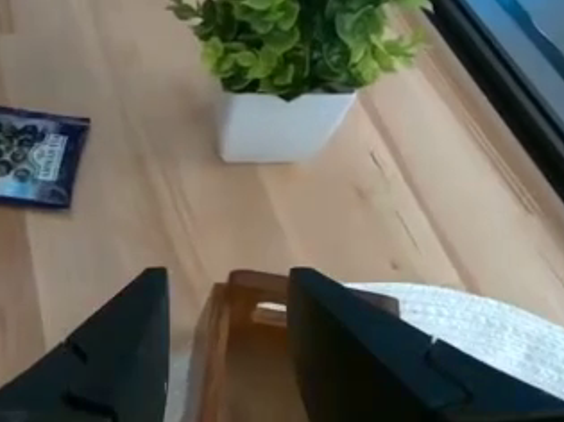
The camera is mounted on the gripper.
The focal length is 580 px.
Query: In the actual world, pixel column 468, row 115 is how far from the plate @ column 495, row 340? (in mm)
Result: 165 millimeters
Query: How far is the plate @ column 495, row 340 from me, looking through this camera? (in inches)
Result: 12.8 inches
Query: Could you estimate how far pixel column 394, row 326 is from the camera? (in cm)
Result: 8.2 centimeters
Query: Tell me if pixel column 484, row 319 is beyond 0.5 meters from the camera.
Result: No
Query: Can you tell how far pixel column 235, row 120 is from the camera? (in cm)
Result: 30.2 centimeters
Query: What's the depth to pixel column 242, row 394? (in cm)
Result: 26.5 centimeters
